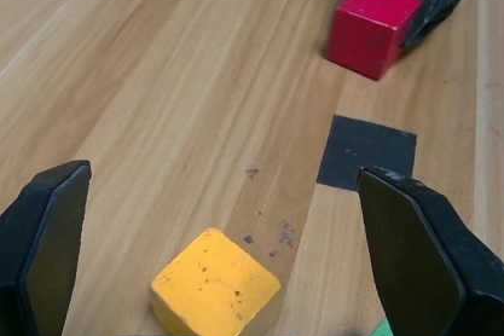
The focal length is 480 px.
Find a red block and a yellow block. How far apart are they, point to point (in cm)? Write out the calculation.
Red block: pixel (374, 17), depth ≈ 29.0 cm
Yellow block: pixel (214, 295), depth ≈ 18.3 cm
Offset in the image plane ≈ 17.2 cm
Depth offset = 29.0 − 18.3 = 10.7 cm
Total distance = √(offset in the image plane² + depth offset²) = √(17.2² + 10.7²) = 20.3 cm
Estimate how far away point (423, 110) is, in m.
0.293
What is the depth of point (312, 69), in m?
0.324
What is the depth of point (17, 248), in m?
0.084
